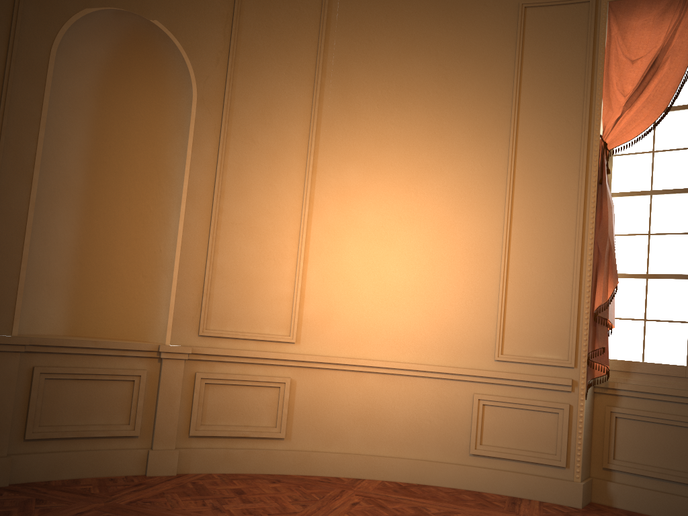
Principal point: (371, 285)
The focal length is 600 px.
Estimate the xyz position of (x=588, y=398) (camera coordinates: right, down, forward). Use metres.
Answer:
(1.57, 0.82, 4.32)

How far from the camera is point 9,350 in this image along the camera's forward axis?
11.7 ft

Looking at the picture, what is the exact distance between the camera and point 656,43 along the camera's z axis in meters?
4.30

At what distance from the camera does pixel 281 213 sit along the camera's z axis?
4525 mm

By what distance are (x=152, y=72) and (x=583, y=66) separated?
3.25 m

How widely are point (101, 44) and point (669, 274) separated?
4.38 metres

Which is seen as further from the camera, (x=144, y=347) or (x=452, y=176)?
(x=452, y=176)

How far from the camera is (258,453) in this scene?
4354 mm

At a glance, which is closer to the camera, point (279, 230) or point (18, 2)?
point (18, 2)

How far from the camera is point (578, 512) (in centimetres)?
406

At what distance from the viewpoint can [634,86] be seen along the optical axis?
14.2 ft

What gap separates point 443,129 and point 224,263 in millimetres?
1995

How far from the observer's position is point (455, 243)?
462 centimetres

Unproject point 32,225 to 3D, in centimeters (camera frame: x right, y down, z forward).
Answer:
(-219, -39, 384)

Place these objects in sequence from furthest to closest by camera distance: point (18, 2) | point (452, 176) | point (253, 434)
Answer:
point (452, 176) → point (253, 434) → point (18, 2)

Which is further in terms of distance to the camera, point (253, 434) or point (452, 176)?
point (452, 176)

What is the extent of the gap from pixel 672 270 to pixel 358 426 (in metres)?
2.55

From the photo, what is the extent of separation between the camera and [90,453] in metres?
3.87

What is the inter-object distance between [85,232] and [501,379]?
323 cm

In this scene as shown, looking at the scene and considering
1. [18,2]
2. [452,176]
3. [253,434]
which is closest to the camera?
[18,2]

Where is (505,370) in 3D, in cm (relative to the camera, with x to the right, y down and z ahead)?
(100, 64, 446)

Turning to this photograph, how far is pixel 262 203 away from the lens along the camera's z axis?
449 cm

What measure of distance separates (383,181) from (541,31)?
1.69 meters
